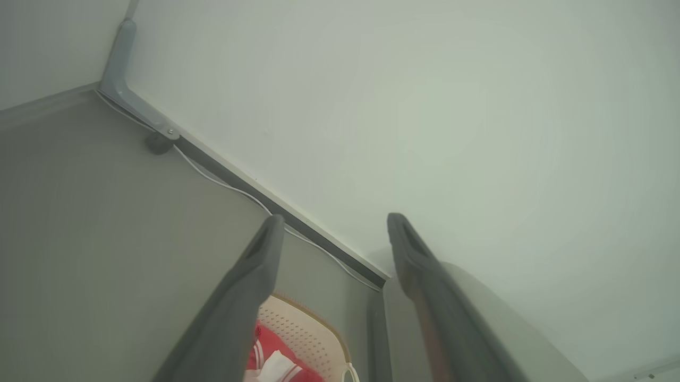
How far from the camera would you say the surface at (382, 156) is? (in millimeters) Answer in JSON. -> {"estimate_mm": 713}
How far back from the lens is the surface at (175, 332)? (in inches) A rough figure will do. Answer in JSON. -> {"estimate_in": 18}
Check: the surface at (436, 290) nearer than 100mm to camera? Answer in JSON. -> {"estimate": true}
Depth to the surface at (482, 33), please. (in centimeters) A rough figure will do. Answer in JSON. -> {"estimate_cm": 53}
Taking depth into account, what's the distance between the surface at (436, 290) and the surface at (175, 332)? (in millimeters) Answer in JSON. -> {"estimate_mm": 557}
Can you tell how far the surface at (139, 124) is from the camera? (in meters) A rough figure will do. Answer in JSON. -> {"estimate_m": 0.67}
